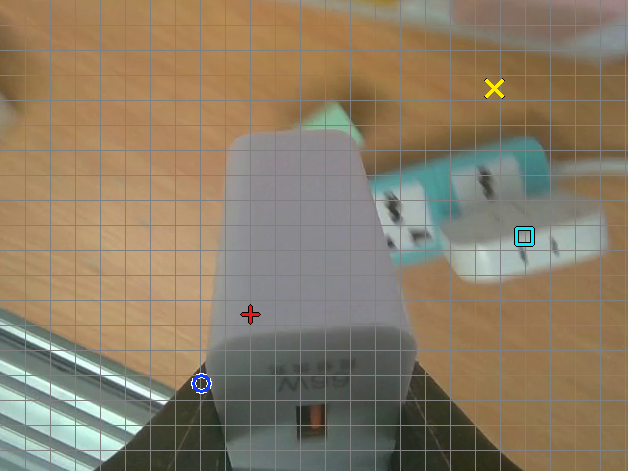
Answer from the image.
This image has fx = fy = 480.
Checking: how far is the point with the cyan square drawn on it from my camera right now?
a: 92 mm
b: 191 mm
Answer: b
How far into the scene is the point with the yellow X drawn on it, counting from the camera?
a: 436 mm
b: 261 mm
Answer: b
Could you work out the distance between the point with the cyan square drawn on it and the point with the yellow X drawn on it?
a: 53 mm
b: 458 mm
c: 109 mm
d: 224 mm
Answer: c
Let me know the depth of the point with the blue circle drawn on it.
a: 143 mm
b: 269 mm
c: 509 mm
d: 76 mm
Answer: d
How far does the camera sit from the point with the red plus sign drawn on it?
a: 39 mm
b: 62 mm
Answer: b
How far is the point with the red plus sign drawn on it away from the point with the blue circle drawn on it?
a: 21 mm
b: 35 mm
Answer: a
